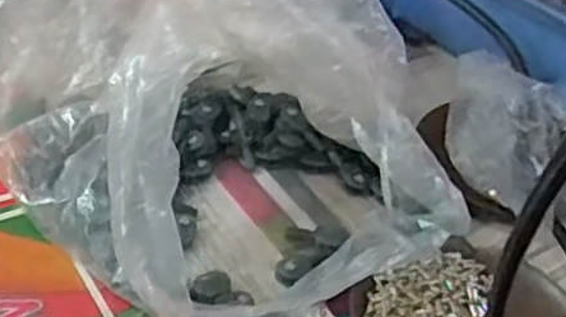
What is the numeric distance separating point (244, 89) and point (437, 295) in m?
0.193

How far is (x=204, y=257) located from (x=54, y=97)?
0.148 metres

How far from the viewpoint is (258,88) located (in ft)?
1.725

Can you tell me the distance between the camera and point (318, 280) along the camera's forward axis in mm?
353

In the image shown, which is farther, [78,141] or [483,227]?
[483,227]

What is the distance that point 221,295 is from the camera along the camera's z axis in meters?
0.388

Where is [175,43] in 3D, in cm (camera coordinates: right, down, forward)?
(-5.7, -6.1, 41.2)

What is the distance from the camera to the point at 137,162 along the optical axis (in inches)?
14.26

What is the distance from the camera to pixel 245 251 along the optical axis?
427 mm

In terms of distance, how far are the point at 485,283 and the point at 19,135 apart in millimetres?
260

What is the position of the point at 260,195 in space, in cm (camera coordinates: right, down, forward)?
(-1.4, 2.2, 46.5)

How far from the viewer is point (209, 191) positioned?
0.461 meters

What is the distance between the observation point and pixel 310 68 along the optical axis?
0.440m

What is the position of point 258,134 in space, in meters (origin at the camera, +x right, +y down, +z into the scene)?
(-0.016, -0.015, 0.487)

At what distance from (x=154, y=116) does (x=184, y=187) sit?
82mm

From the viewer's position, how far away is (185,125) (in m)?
0.480

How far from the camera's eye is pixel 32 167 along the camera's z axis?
1.373ft

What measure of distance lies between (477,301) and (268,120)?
166 millimetres

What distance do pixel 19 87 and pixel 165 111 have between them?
12.7cm

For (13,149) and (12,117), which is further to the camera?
(12,117)
